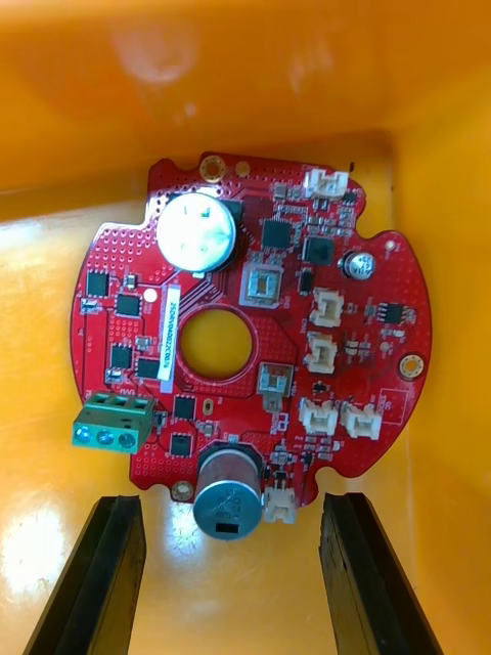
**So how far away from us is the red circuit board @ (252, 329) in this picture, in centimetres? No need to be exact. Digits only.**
10

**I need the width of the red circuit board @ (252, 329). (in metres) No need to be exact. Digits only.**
0.08

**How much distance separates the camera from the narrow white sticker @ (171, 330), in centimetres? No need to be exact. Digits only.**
10

